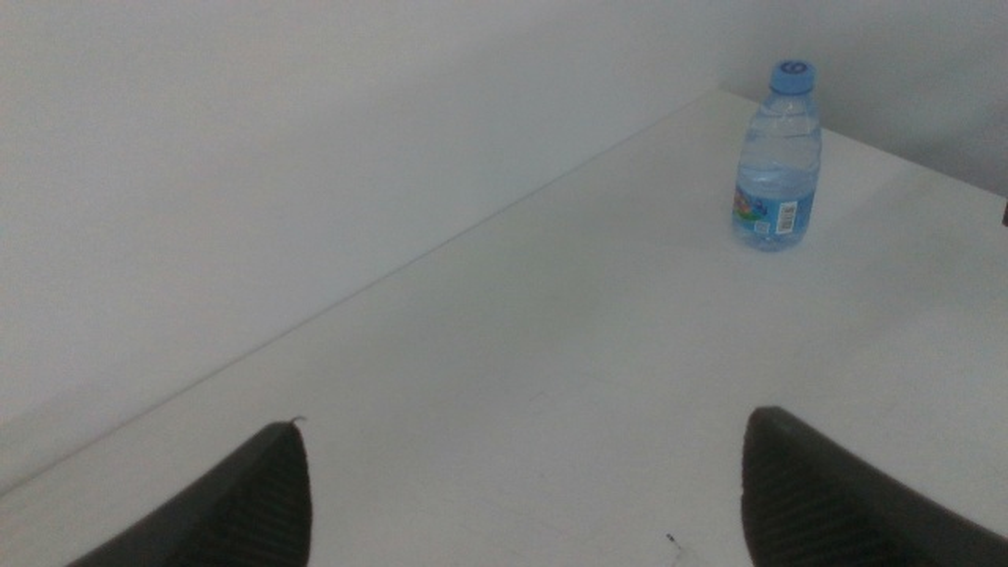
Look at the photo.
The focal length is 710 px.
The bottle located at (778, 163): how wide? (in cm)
Approx. 6.0cm
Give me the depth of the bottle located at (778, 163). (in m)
Approx. 0.563m
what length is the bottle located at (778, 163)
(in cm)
Approx. 16.0cm
